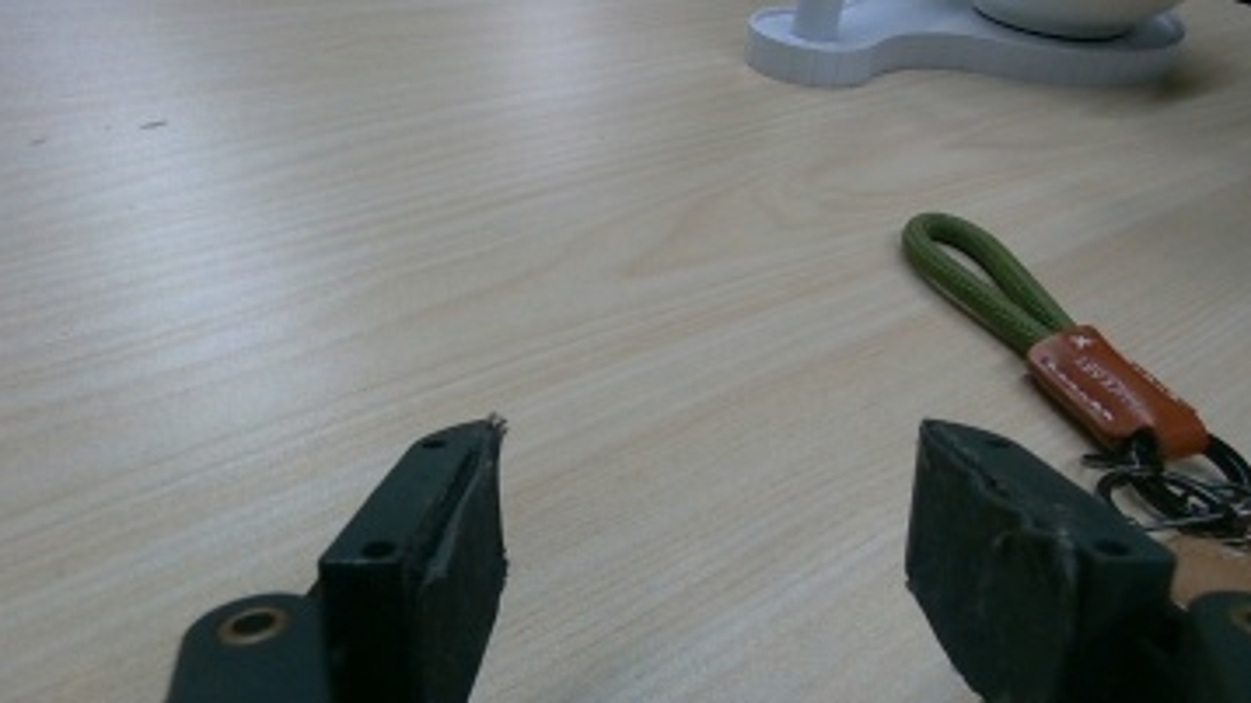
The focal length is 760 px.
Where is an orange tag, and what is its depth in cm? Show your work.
Location: (1102, 386)
Opposite edges: (1042, 340), (1186, 456)
Size in pixels = √((1186 − 1042)² + (456 − 340)²) = 185 px
True size ≈ 4.1 cm
Depth = focal length × true size / size in pixels = 760 × 4.1 / 185 = 16.8 cm
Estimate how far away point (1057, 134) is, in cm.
31.0
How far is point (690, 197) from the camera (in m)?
0.246
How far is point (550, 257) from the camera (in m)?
0.215
